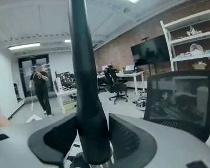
(1) How far apart, point to point, are pixel [34, 10] and pixel [48, 31]?
A) 1.3 m
B) 0.8 m
C) 2.3 m
Solution: A
(2) Along the viewing direction, how far away is pixel [29, 39]?
A) 1.2 m
B) 2.3 m
C) 0.6 m
D) 0.3 m
Solution: B
(3) i need the depth for pixel [64, 13]
A) 0.4 m
B) 3.7 m
C) 1.8 m
D) 0.9 m
Solution: C
(4) how far away is pixel [106, 100] from the camera in this shot
A) 1.9 m
B) 8.0 m
C) 4.9 m
D) 3.0 m
Solution: D
